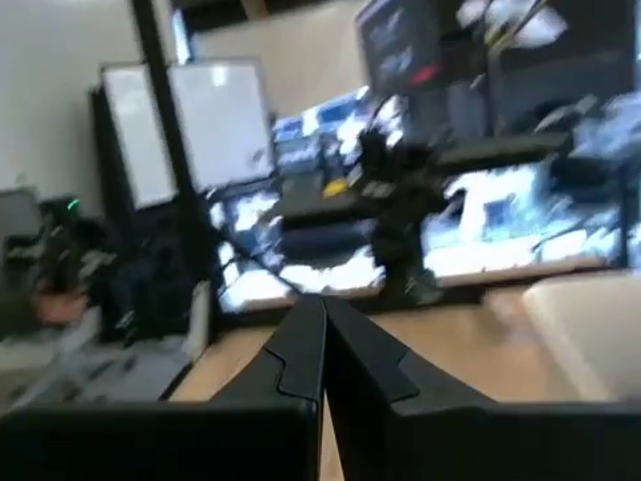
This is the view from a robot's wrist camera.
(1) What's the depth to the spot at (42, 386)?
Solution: 254.3 centimeters
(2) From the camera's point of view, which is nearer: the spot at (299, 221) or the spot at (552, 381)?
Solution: the spot at (552, 381)
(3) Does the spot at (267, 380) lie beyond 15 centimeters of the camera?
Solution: no
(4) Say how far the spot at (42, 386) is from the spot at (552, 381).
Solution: 293.1 centimeters
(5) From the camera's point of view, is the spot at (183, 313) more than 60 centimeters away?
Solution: yes
